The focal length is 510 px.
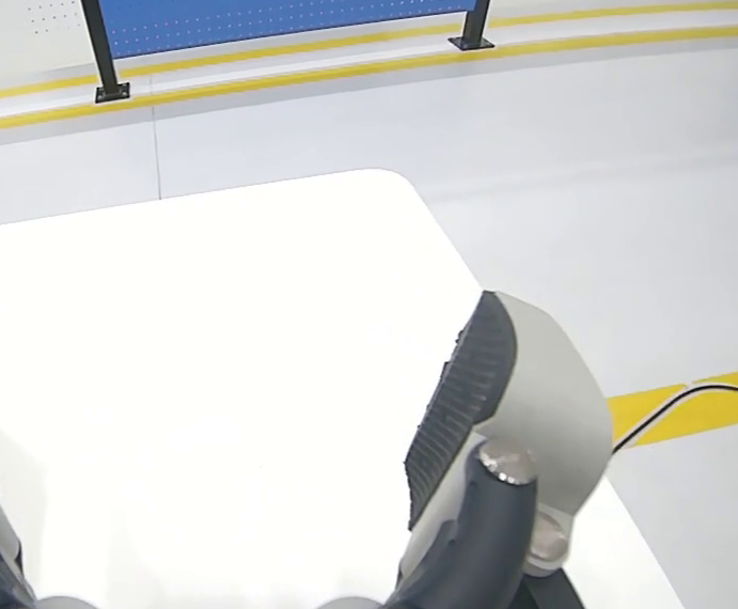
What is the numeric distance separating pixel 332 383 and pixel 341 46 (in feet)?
6.84

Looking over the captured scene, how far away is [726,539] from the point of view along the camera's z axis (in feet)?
3.03

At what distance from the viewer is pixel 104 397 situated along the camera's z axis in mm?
278

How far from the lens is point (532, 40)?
2179 millimetres

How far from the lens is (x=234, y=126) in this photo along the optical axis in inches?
65.85

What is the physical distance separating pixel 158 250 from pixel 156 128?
1496mm

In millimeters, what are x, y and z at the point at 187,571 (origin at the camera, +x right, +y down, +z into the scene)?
(-82, 125, 229)

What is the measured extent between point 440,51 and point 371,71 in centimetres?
31.1

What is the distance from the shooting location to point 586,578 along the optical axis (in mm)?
253

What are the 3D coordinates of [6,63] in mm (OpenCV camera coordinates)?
(-1308, -875, 1613)

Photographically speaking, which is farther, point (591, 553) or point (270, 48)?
point (270, 48)

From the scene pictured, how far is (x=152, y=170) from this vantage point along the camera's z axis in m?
1.46

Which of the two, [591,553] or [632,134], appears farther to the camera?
[632,134]

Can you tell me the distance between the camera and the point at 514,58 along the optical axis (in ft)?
7.07

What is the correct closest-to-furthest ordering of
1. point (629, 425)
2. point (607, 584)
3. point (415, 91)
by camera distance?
1. point (607, 584)
2. point (629, 425)
3. point (415, 91)

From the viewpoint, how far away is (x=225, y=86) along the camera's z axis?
1.85 metres

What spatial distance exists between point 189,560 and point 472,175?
1.46 metres

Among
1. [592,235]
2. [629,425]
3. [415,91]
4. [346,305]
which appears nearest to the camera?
[346,305]

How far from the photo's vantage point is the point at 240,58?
1982 mm

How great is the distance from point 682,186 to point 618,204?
223mm

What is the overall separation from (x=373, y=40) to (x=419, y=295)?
205.8 centimetres

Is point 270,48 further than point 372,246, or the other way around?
point 270,48

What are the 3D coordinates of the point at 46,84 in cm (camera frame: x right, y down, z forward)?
(-121.9, -82.8, 173.6)
